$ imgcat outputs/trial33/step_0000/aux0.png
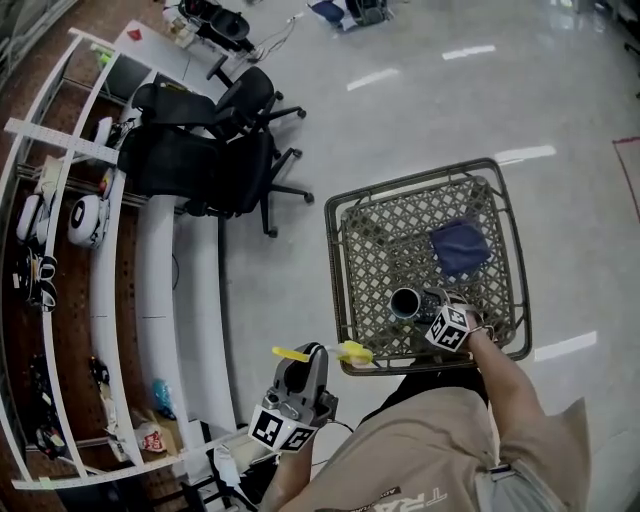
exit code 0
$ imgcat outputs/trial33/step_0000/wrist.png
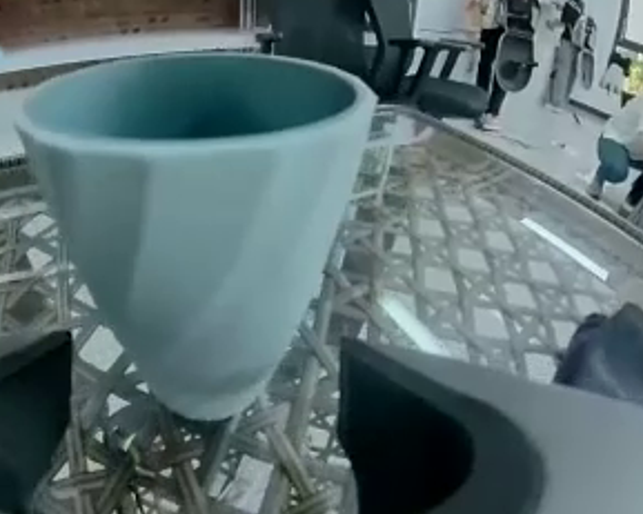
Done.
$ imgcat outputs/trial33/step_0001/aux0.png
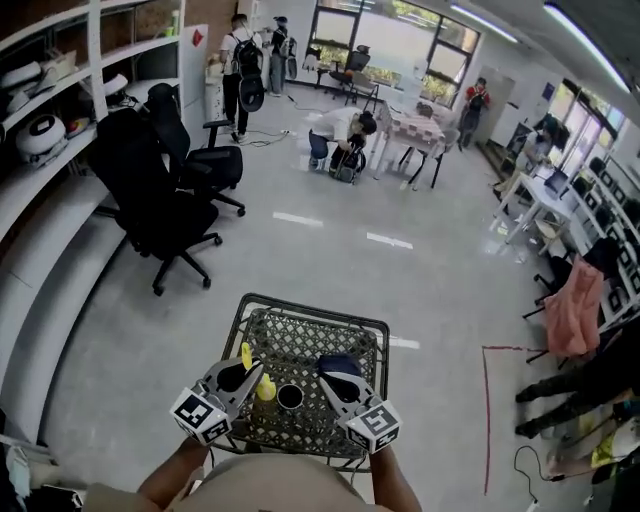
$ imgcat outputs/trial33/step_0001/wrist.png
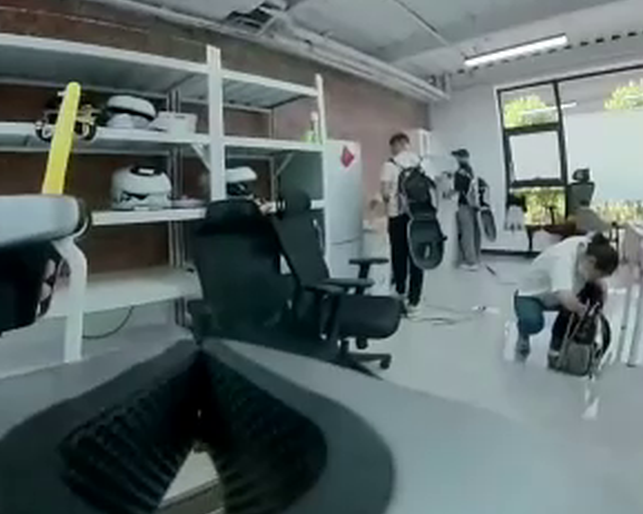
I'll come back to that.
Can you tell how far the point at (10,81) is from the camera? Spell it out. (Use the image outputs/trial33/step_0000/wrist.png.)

One hundred seventeen centimetres

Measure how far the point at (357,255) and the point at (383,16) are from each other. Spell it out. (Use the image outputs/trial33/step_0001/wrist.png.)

Two hundred forty-eight centimetres

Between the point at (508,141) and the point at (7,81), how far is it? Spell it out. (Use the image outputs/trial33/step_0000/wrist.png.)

Three hundred forty-eight centimetres

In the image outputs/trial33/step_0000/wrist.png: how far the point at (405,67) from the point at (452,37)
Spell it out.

One hundred fifty-six centimetres

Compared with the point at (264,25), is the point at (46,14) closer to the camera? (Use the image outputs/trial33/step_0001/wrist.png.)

Yes

